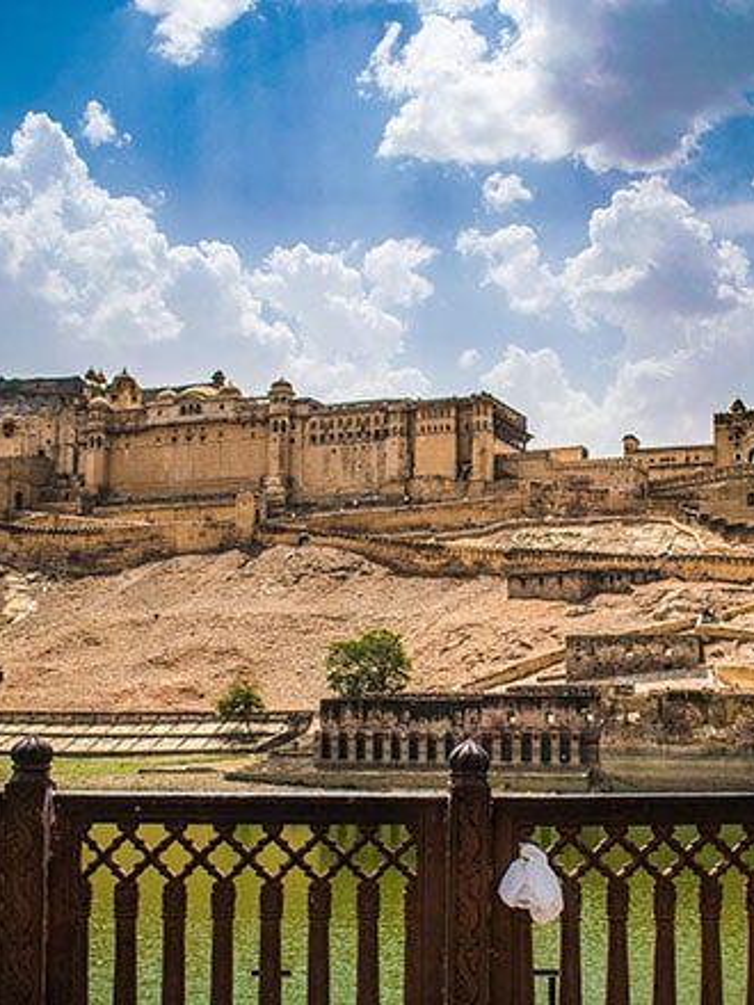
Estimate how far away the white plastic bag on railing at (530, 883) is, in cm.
625.4
